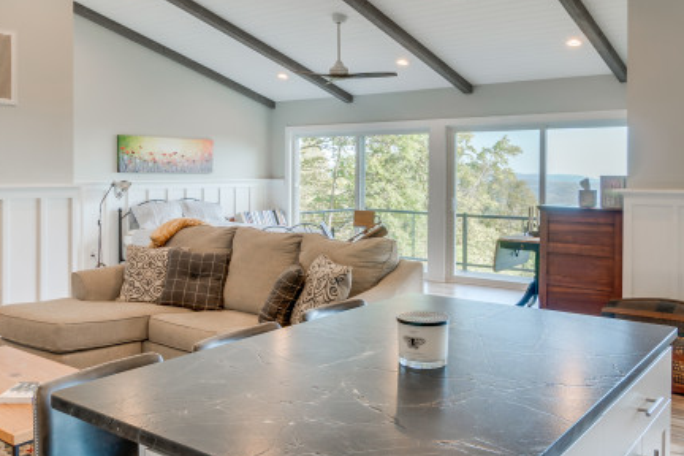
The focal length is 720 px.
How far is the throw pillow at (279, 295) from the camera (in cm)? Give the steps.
Opposite edges: (294, 265), (273, 322)
Physical span ≈ 36.1 cm
Apparent span = √((294 - 273)² + (322 - 265)²) = 61 px
Distance = focal length · physical span / apparent span = 720 · 36.1 / 61 = 426.1 cm
